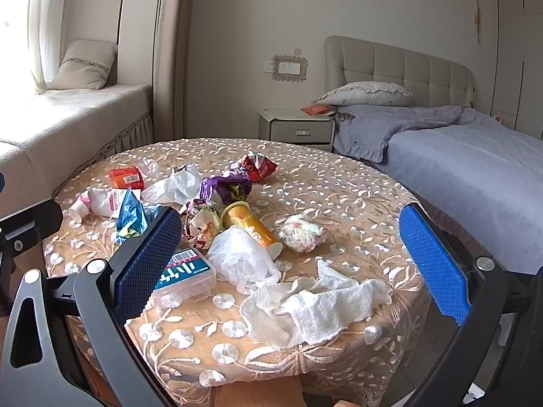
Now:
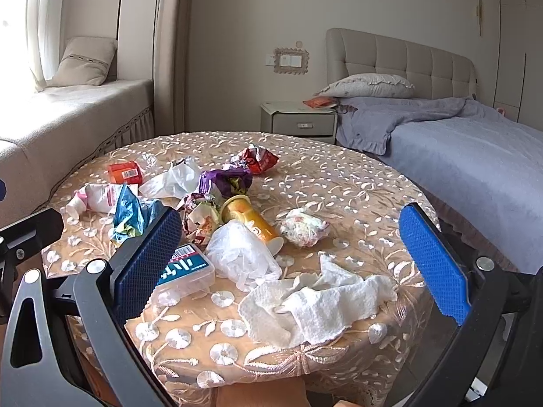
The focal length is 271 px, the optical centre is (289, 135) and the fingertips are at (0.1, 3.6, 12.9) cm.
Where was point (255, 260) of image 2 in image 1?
[255, 264]
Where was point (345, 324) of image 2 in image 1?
[341, 326]
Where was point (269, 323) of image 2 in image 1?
[269, 323]
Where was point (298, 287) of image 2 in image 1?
[296, 290]
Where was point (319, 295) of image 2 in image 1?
[316, 297]
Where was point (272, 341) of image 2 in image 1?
[272, 341]
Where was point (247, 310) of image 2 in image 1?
[249, 312]
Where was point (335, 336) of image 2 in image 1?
[332, 336]
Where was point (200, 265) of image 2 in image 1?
[201, 269]
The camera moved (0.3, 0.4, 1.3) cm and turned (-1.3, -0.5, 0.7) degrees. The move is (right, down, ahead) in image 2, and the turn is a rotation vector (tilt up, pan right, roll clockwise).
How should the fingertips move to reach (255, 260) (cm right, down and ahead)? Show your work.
In image 1: (255, 264)
Lens distortion: too large to triangulate
Estimated depth ≈ 24.3 cm
Right of the camera ≈ -3.4 cm
Down from the camera ≈ 12.3 cm
From the fingertips = (right, down, depth) - fingertips = (-3.4, 12.3, 24.3) - (0.1, 3.6, 12.9) = (-3.5, 8.7, 11.4) cm
Between the fingers? no
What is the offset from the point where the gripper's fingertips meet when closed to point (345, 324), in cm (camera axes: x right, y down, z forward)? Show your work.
In image 1: (341, 326)
Lens distortion: too large to triangulate
Estimated depth ≈ 20.4 cm
Right of the camera ≈ 5.2 cm
Down from the camera ≈ 17.9 cm
From the fingertips = (right, down, depth) - fingertips = (5.2, 17.9, 20.4) - (0.1, 3.6, 12.9) = (5.1, 14.3, 7.5) cm
Between the fingers? no
